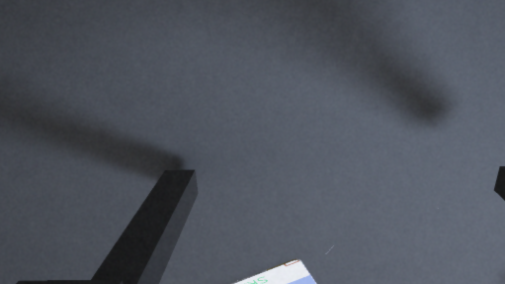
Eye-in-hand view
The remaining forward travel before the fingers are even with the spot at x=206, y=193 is 0.6cm.
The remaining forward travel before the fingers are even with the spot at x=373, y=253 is 3.0cm.
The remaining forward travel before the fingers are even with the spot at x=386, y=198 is 2.2cm.
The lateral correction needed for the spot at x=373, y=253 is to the right.
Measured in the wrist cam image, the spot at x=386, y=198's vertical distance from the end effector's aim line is 2.3cm down.
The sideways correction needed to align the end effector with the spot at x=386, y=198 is 2.3cm to the right.
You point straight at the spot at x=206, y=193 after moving 5.0cm to the left and 1.1cm down.
